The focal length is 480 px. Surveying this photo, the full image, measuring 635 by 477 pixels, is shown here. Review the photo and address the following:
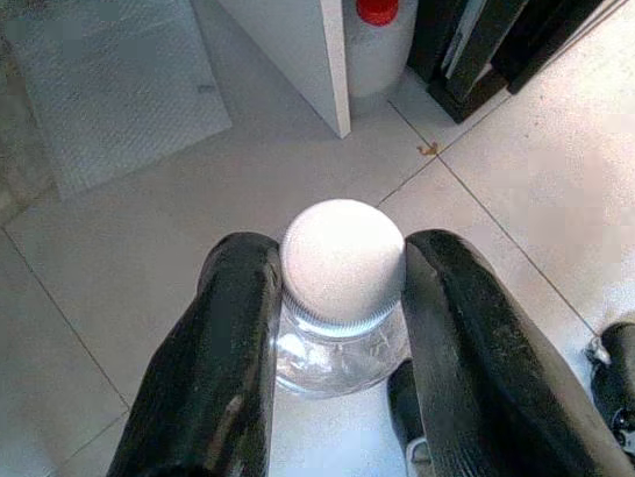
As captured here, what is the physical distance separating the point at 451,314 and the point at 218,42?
730 millimetres

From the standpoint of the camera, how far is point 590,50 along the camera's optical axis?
67.5cm

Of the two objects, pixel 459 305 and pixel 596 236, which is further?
pixel 596 236

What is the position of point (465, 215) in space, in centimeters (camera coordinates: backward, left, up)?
(-67.0, -20.7, 3.2)

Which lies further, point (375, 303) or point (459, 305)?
point (375, 303)

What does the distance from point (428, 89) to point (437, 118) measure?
0.047 metres

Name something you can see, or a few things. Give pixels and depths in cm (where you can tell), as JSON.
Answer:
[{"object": "red-capped white jug", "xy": [378, 15], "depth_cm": 45.2}, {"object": "clear white-capped bottle", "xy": [343, 258]}]

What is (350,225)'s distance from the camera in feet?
0.323

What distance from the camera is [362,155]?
0.685 m

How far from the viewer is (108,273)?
712 millimetres

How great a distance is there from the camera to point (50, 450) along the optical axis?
0.710 meters

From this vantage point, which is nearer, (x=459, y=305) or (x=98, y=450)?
(x=459, y=305)

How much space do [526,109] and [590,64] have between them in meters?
0.112

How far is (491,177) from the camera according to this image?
67.1 cm

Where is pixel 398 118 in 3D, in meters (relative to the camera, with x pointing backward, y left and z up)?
(-0.684, -0.116, 0.174)

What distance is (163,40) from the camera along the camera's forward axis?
0.718 metres

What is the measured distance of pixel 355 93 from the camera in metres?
0.575

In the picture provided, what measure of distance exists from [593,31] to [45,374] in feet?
3.121
